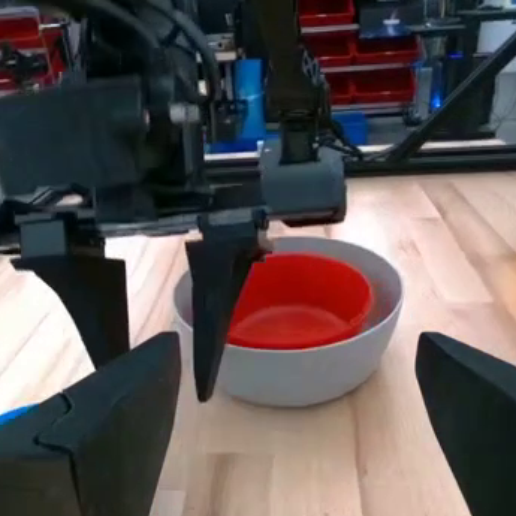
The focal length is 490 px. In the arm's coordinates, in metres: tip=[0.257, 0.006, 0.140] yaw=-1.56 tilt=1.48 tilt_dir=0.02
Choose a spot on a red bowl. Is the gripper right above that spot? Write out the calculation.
Red bowl: at (305, 304)
Where the gripper would land: below the image
Gap right in the image ≈ 0.020 m
Gap up in the image ≈ 0.253 m
Image right, in the arm's axes = (cos(yaw), sin(yaw)) = (cos(-1.56), sin(-1.56)) = (0.011, -1.000)
Image up, in the arm's axes = (-sin(yaw), cos(yaw)) = (1.000, 0.011)
Move = gap right × image right + gap up × image up = 0.020 × (0.011, -1.000) + 0.253 × (1.000, 0.011) = (0.253, -0.017) m
Target = tip + move = (0.257, 0.006) + (0.253, -0.017) = (0.510, -0.011) m
Length of the move = √(0.253² + (-0.017)²) = 0.254 m
Lined up (within 0.02 m)? 0.254 ≥ 0.02, so no
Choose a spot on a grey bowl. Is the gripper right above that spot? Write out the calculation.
Grey bowl: at (286, 379)
Where the gripper would land: below the image
Gap right in the image ≈ -0.001 m
Gap up in the image ≈ 0.144 m
Image right, in the arm's axes = (cos(yaw), sin(yaw)) = (cos(-1.56), sin(-1.56)) = (0.011, -1.000)
Image up, in the arm's axes = (-sin(yaw), cos(yaw)) = (1.000, 0.011)
Move = gap right × image right + gap up × image up = -0.001 × (0.011, -1.000) + 0.144 × (1.000, 0.011) = (0.144, 0.003) m
Target = tip + move = (0.257, 0.006) + (0.144, 0.003) = (0.401, 0.009) m
Length of the move = √(0.144² + 0.003²) = 0.144 m
Lined up (within 0.02 m)? 0.144 ≥ 0.02, so no
